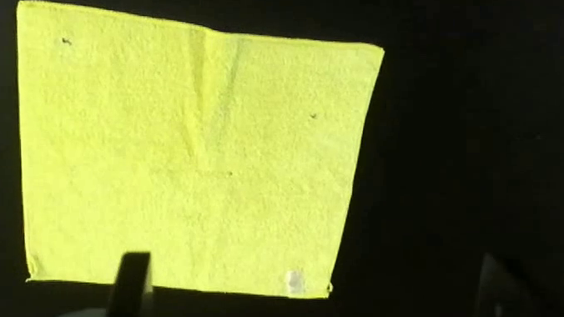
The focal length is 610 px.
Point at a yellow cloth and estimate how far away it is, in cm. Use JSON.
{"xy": [189, 122], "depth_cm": 64.1}
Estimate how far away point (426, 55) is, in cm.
62.2
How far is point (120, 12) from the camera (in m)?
0.583
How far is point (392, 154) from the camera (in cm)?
67.7
